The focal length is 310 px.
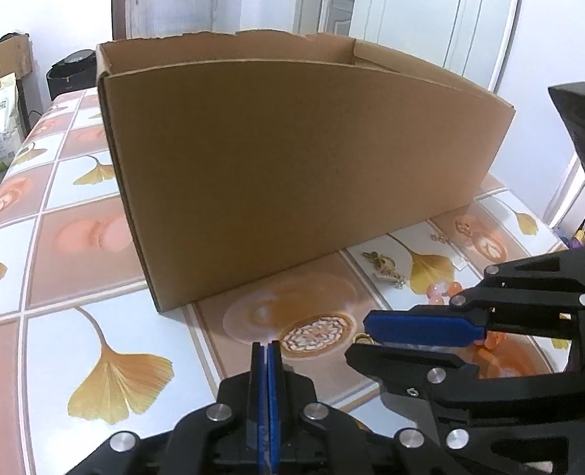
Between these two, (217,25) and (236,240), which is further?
(217,25)

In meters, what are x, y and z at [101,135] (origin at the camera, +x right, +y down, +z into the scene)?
(-0.208, -0.123, 0.280)

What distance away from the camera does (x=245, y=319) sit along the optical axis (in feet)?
0.46

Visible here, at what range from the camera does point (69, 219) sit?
0.17 meters

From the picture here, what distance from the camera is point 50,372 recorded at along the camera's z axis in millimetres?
94

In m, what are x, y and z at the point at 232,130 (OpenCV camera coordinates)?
(-0.018, -0.035, 0.093)

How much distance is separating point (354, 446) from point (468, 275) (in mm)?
175

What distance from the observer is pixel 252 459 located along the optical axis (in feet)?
0.19

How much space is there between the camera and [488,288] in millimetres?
116

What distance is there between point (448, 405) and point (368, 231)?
0.406 feet

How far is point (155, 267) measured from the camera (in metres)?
0.11

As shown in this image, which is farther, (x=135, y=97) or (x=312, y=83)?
(x=312, y=83)

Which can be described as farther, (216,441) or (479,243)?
(479,243)

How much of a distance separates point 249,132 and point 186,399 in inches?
4.09

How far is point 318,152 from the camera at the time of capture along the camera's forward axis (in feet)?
0.39

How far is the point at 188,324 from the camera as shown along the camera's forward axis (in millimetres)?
131

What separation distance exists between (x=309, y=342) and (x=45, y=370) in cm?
12.7

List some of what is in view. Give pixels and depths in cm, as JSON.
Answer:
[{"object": "table", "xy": [62, 343], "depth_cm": 10.7}, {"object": "box", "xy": [284, 168], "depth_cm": 11.6}]
